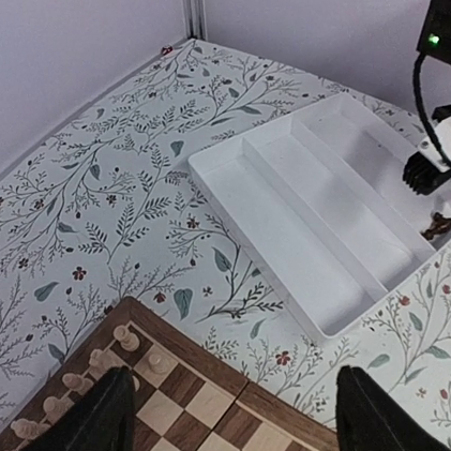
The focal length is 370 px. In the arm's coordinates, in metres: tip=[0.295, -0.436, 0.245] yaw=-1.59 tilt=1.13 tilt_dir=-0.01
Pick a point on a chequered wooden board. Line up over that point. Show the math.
Chequered wooden board: at (201, 414)
Where the gripper would land: (237, 430)
Offset right in the image ≈ -0.029 m
Offset up in the image ≈ 0.014 m
Image right, in the arm's axes = (cos(yaw), sin(yaw)) = (cos(-1.59), sin(-1.59)) = (-0.019, -1.000)
Image up, in the arm's axes = (-sin(yaw), cos(yaw)) = (1.000, -0.019)
Move = offset right × image right + offset up × image up = -0.029 × (-0.019, -1.000) + 0.014 × (1.000, -0.019) = (0.015, 0.029) m
New position = tip + move = (0.295, -0.436) + (0.015, 0.029) = (0.310, -0.407) m
Length of the move = √(0.015² + 0.029²) = 0.033 m
Lined up to begin with (within 0.02 m)? 0.033 ≥ 0.02, so no
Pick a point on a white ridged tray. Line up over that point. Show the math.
White ridged tray: at (309, 190)
Where the gripper would land: (237, 430)
Offset right in the image ≈ 0.087 m
Offset up in the image ≈ 0.272 m
Image right, in the arm's axes = (cos(yaw), sin(yaw)) = (cos(-1.59), sin(-1.59)) = (-0.019, -1.000)
Image up, in the arm's axes = (-sin(yaw), cos(yaw)) = (1.000, -0.019)
Move = offset right × image right + offset up × image up = 0.087 × (-0.019, -1.000) + 0.272 × (1.000, -0.019) = (0.270, -0.092) m
New position = tip + move = (0.295, -0.436) + (0.270, -0.092) = (0.565, -0.528) m
Length of the move = √(0.270² + (-0.092)²) = 0.285 m
Lined up to begin with (within 0.02 m)? 0.285 ≥ 0.02, so no
